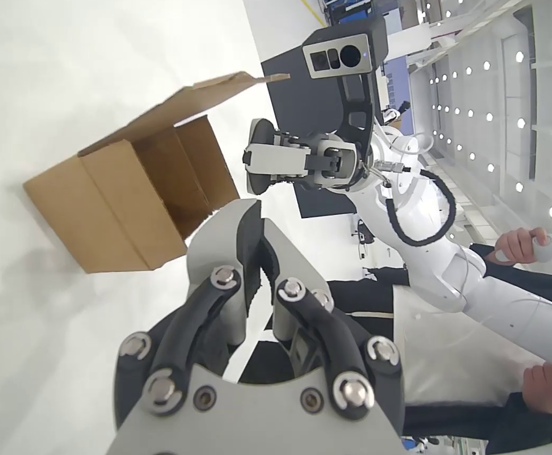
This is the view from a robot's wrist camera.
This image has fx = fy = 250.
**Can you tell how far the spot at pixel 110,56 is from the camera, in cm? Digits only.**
22.5

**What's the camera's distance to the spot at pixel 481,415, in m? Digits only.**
0.548

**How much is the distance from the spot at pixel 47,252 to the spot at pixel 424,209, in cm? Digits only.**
42.3

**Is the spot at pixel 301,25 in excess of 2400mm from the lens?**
Yes.

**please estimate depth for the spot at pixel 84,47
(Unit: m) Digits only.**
0.202

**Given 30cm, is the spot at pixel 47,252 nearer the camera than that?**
Yes.

